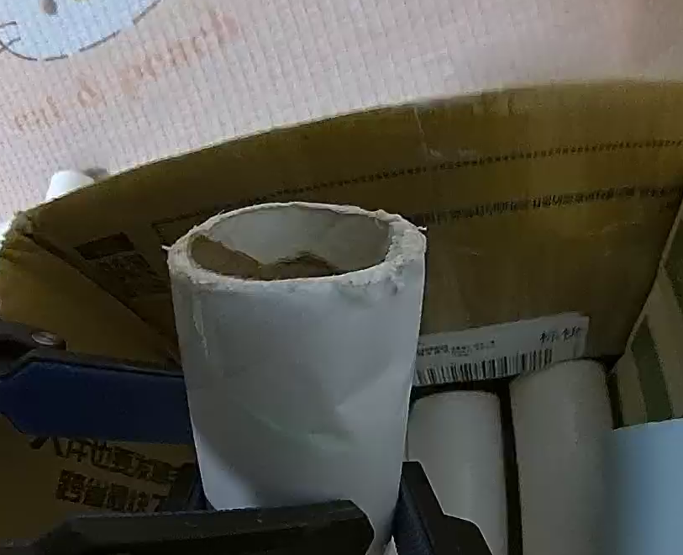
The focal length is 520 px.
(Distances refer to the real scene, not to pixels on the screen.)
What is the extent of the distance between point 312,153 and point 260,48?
0.865 ft

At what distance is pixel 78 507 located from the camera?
129 millimetres

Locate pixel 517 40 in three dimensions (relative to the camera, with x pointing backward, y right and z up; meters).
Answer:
(-0.318, 0.124, 0.166)

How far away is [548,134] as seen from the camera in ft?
0.40

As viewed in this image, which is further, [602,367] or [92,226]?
[602,367]

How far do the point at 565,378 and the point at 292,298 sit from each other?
158mm

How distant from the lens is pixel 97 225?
14.0 cm

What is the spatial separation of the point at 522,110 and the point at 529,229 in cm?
4.1

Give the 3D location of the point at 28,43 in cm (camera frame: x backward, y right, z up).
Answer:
(-33.0, -24.4, 19.9)

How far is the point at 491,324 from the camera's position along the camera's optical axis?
0.592 ft

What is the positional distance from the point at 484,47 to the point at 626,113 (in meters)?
0.24

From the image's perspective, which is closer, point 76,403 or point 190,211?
point 76,403

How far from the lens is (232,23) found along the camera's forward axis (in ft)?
1.11

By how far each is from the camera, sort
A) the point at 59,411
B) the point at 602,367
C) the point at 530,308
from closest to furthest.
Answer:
the point at 59,411, the point at 530,308, the point at 602,367

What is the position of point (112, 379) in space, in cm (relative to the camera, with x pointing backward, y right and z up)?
(-9.9, -4.8, -2.1)

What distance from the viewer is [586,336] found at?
187mm

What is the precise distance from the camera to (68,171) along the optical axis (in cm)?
36.8

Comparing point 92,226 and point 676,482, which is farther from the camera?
point 92,226

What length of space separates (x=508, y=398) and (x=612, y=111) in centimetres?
13.9

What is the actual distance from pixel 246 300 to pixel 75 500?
0.11 meters

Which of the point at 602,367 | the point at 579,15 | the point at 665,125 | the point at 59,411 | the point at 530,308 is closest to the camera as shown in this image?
the point at 59,411

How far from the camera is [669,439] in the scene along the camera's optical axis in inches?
4.50

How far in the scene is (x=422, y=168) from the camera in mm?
130
